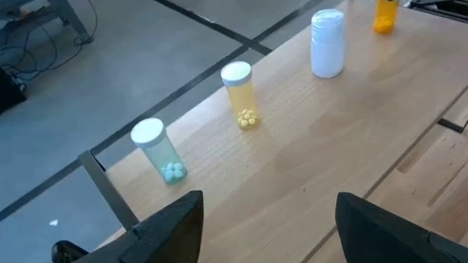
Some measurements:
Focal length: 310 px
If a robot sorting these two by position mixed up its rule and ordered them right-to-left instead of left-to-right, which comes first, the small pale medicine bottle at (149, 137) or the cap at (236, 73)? the cap
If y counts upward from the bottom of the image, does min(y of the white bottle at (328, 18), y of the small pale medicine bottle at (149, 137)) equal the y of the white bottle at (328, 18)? no
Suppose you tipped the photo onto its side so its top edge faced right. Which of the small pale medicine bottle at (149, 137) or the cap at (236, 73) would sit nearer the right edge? the cap
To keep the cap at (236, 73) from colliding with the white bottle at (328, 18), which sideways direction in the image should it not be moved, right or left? right
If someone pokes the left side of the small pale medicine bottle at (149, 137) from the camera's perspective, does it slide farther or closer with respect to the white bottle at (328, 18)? closer
